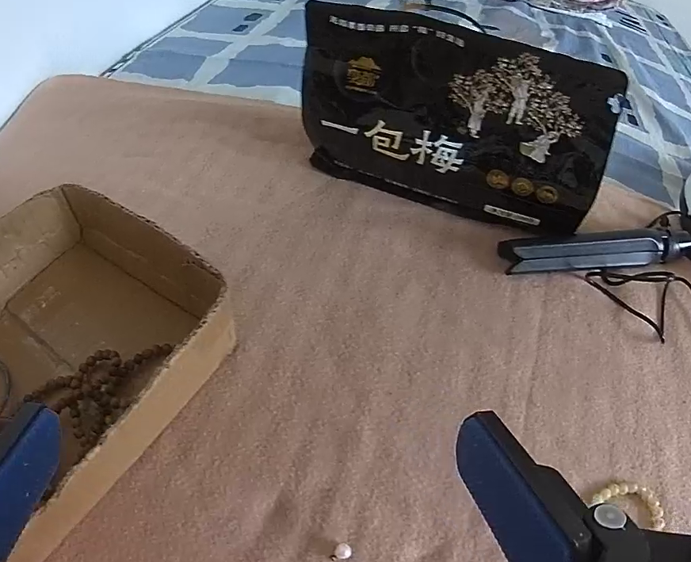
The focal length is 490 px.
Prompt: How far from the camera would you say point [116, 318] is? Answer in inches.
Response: 11.6 inches

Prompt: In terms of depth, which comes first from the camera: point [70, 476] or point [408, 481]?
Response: point [70, 476]

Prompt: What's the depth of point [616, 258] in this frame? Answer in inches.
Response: 13.9 inches

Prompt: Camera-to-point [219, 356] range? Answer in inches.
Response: 10.9 inches

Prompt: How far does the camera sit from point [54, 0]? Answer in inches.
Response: 17.0 inches

